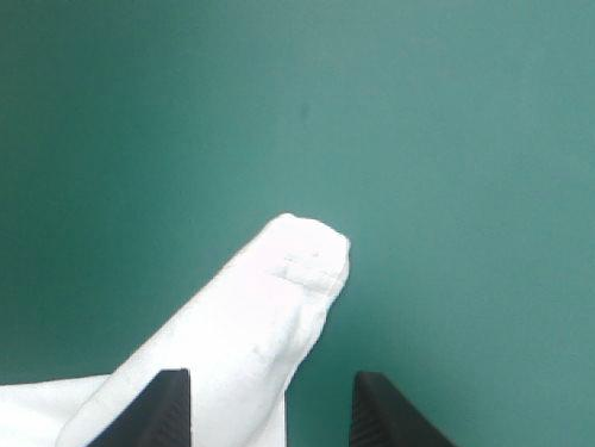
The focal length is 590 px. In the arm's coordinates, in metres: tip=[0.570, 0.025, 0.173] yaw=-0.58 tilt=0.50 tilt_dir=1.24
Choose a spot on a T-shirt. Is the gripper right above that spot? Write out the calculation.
T-shirt: at (265, 298)
Where the gripper would land: (299, 380)
Gap right in the picture ≈ -0.011 m
Gap up in the picture ≈ 0.029 m
Picture right, in the arm's axes = (cos(yaw), sin(yaw)) = (cos(-0.58), sin(-0.58)) = (0.836, -0.548)
Picture up, in the arm's axes = (-sin(yaw), cos(yaw)) = (0.548, 0.836)
Move = gap right × picture right + gap up × picture up = -0.011 × (0.836, -0.548) + 0.029 × (0.548, 0.836) = (0.007, 0.030) m
Goal = tip + move = (0.570, 0.025) + (0.007, 0.030) = (0.577, 0.055) m
Length of the move = √(0.007² + 0.030²) = 0.031 m
Lined up (within 0.02 m)? 0.031 ≥ 0.02, so no
